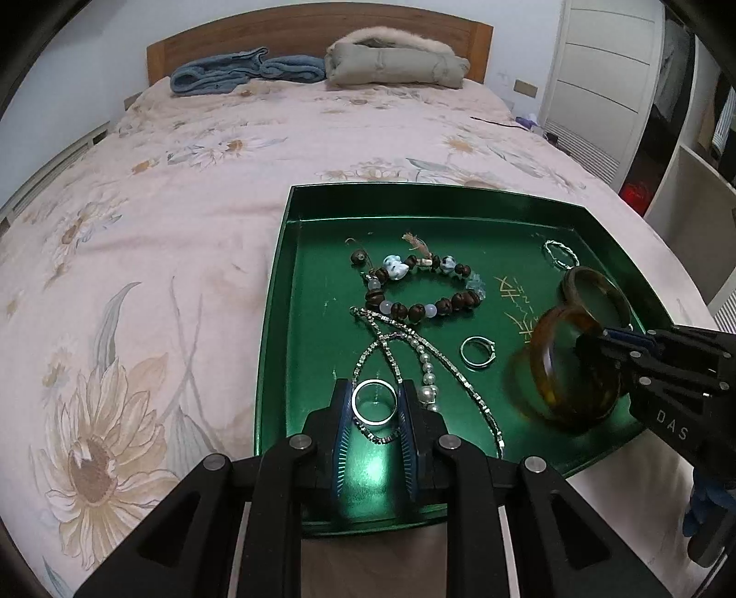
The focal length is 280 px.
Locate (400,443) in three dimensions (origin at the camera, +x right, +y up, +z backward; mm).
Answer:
(11, -57, -115)

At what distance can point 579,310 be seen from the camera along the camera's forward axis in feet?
0.471

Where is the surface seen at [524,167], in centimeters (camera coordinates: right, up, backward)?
(25.3, 24.6, -38.4)

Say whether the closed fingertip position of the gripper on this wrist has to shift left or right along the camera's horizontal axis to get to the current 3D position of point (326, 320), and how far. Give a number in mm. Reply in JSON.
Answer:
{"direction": "left", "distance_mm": 26}

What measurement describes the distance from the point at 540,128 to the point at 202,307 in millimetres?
1634

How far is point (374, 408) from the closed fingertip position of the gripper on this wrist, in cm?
1.1

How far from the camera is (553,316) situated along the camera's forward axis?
14.0 centimetres

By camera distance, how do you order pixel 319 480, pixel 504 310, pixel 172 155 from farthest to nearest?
pixel 172 155 → pixel 504 310 → pixel 319 480

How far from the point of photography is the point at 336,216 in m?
0.219

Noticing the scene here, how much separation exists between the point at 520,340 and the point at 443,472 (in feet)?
0.376

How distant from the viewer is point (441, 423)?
0.092 meters

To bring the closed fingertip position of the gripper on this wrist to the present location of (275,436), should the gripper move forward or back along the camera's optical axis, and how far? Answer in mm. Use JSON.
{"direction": "back", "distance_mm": 30}

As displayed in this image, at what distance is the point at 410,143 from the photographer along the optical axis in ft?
1.224

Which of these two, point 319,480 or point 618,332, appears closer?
point 319,480

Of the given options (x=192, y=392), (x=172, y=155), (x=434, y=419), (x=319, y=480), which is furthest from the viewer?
(x=172, y=155)

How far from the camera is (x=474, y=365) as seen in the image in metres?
0.141

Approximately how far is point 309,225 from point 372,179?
0.311 ft

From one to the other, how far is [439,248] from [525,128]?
90.6cm

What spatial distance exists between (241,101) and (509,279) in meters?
1.054

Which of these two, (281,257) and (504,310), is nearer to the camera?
(281,257)

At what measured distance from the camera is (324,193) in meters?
0.204

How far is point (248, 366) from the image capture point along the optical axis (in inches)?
5.10

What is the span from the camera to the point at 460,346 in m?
0.150

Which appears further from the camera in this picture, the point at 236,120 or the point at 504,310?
the point at 236,120

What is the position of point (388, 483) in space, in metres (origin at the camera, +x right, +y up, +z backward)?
(0.005, -0.071, -0.103)

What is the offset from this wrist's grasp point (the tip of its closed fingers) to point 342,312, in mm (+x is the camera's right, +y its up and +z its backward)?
(-18, 35, -30)

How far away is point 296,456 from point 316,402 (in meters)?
0.058
